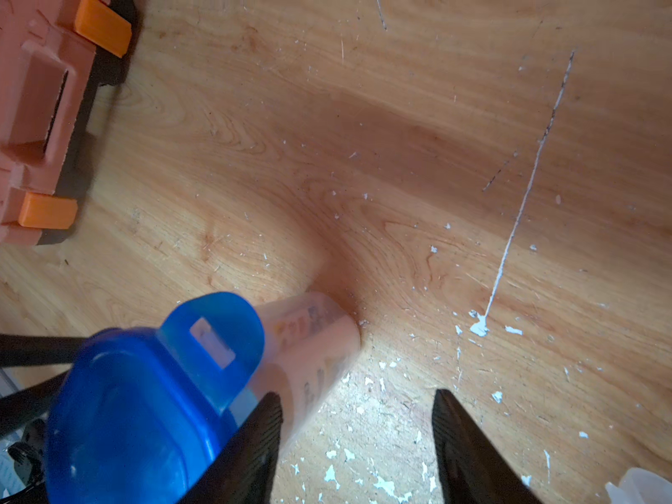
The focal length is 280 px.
How far does the blue lid sit to either side of the jaws? No need to be exact. Reply in plain English.
=> It comes to 7 cm left.
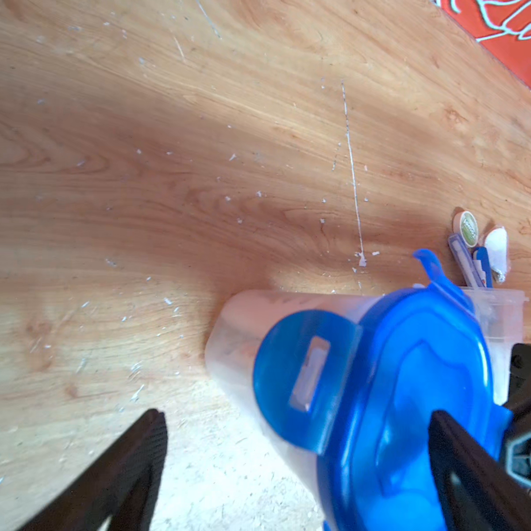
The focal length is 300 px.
How far does the lid seen at [407, 362] sit to either side of the jaws? No need to be exact. Reply in plain English.
=> It comes to 4 cm right.
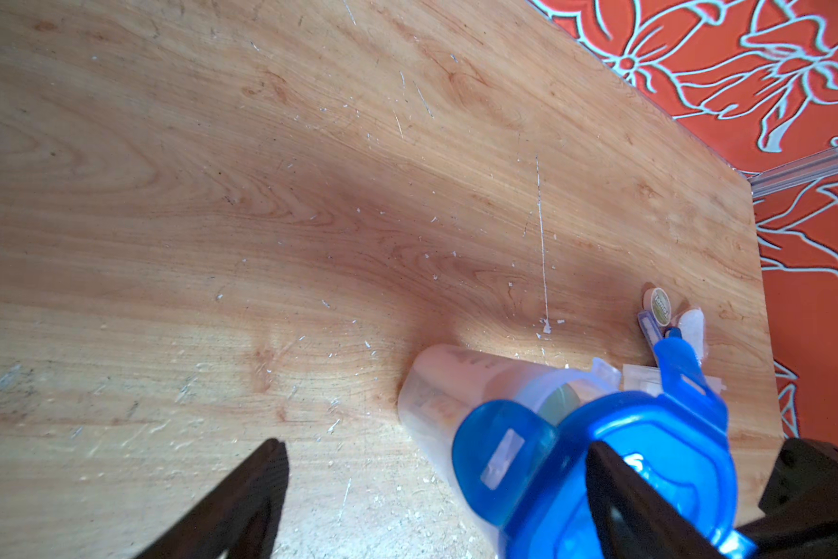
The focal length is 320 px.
How far does the lid seen at [517, 458] sit to either side of the jaws? No need to be exact. Reply in plain English.
=> It comes to 3 cm right.
